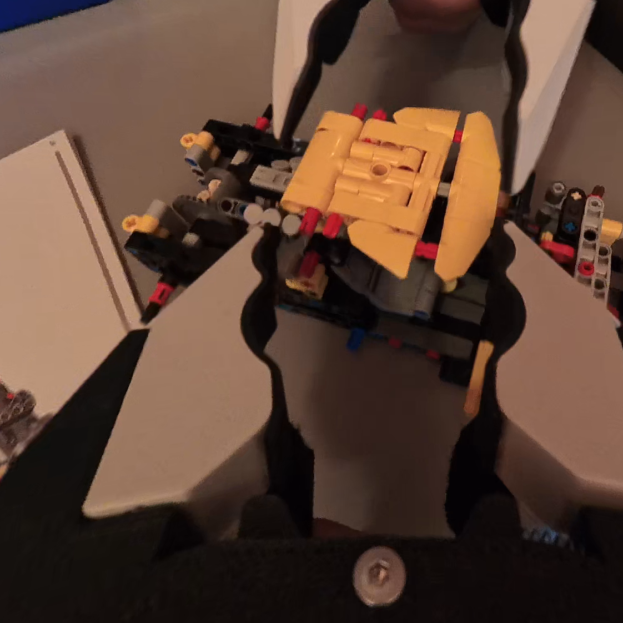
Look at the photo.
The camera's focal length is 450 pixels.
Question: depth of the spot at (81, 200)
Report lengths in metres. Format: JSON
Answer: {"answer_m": 0.236}

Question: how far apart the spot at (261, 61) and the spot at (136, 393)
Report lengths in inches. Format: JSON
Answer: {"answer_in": 9.3}

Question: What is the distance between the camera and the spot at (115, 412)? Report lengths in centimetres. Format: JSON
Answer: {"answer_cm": 8.2}

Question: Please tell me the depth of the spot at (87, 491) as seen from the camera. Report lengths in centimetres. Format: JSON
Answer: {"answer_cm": 7.1}

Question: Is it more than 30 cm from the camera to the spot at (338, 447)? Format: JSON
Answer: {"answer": false}

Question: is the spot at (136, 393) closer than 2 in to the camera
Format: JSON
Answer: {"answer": false}

